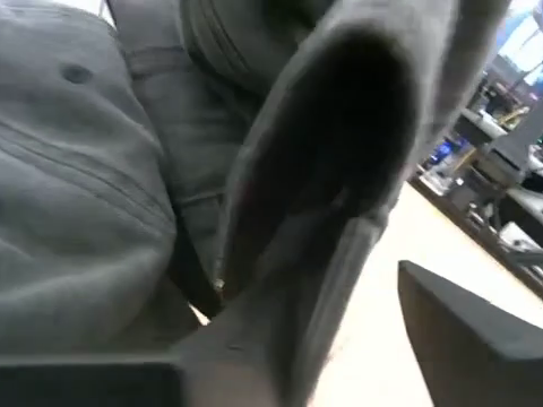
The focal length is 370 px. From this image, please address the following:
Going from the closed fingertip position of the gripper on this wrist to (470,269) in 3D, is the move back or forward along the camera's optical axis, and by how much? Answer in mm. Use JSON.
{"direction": "forward", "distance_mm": 423}

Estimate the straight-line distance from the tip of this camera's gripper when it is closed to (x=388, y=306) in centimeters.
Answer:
27.4

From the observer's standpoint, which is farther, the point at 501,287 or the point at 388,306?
the point at 501,287

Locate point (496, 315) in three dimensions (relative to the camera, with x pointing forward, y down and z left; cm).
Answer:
(6.5, 2.1, -4.3)

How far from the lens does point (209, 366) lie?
44 millimetres

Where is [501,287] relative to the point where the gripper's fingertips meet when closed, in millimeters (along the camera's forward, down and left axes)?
(437, 114, -345)

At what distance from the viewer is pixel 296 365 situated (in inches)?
3.01

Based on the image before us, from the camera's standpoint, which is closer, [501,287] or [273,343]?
[273,343]

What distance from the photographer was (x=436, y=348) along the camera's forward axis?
0.250 ft

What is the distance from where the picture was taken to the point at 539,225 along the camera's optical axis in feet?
2.737

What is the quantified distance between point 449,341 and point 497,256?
26.33 inches

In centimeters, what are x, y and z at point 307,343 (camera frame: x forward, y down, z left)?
(7.7, 3.0, -0.8)

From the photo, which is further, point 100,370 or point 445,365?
point 445,365

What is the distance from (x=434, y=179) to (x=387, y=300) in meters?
0.448

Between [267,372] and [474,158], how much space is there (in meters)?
0.683

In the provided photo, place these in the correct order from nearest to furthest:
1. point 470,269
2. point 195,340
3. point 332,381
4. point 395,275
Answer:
point 195,340, point 332,381, point 395,275, point 470,269

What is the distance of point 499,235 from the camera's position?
64.8 centimetres

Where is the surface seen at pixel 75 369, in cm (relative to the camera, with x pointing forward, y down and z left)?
(3.7, 1.6, 1.9)

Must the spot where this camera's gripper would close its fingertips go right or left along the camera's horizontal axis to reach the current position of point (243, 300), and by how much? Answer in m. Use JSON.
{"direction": "left", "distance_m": 0.027}

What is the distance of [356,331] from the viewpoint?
11.87 inches

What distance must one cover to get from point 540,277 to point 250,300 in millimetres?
750

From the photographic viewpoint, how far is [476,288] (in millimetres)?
490

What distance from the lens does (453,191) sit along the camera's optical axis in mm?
663

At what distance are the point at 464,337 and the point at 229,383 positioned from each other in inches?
1.72

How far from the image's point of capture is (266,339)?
0.218 feet

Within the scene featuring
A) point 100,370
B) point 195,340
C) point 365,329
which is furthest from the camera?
point 365,329
